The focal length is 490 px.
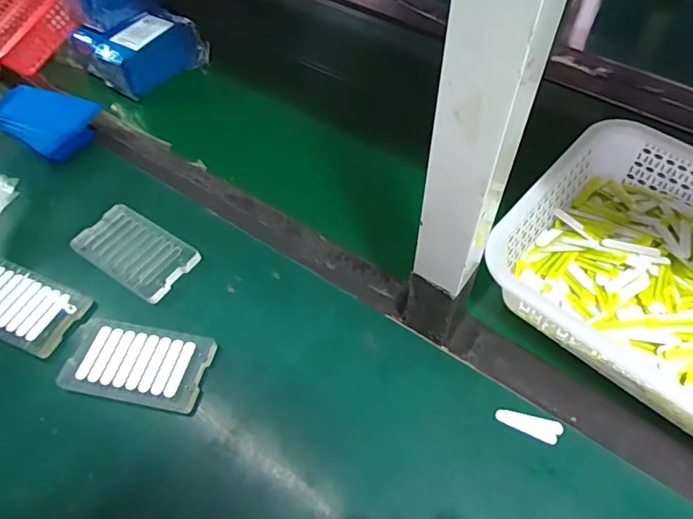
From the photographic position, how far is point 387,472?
1.331 ft

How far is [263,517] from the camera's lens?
15.25 inches

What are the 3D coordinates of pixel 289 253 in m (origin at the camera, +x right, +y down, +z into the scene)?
(-0.059, -0.006, 0.523)

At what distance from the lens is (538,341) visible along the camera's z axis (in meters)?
0.450

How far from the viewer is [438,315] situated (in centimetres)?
41.6

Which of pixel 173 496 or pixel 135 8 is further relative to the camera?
pixel 135 8

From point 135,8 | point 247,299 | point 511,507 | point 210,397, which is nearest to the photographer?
point 511,507

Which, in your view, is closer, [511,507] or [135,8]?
[511,507]

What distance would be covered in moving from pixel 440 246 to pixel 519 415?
0.584ft

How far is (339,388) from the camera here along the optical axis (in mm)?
437

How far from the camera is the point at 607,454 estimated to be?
0.389 m

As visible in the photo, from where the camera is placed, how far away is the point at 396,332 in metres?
0.468

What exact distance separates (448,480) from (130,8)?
2.273 feet

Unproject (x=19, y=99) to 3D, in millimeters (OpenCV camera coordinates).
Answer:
(-414, -204, 655)

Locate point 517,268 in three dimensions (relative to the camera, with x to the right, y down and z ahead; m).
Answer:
(0.169, 0.009, 0.479)

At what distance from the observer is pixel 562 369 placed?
1.412ft

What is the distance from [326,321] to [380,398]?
0.088 metres

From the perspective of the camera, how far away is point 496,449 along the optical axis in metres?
0.407

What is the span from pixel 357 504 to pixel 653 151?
454mm

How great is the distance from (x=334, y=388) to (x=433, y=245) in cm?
16.7

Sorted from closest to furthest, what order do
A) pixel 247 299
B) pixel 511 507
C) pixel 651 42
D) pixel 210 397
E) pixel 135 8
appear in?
1. pixel 511 507
2. pixel 210 397
3. pixel 247 299
4. pixel 135 8
5. pixel 651 42

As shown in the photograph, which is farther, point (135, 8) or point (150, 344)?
point (135, 8)

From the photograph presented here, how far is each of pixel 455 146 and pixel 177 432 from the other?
33.1cm
